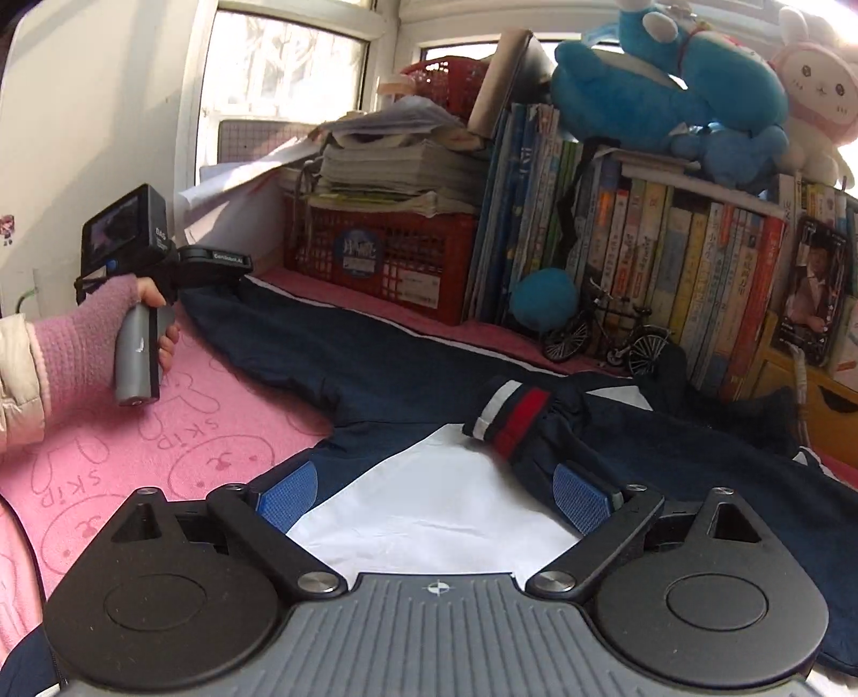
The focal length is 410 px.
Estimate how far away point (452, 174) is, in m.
0.454
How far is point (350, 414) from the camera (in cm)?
26.4
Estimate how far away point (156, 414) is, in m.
0.262
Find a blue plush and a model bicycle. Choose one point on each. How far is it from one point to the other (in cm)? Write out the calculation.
Blue plush: pixel (543, 301), depth ≈ 42.4 cm
Model bicycle: pixel (642, 347), depth ≈ 41.9 cm
Gap in the image plane ≈ 12.8 cm
Depth gap = 42.4 - 41.9 = 0.5 cm
Distance = √(gap in the image plane² + depth gap²) = √(12.8² + 0.5²) = 12.8 cm
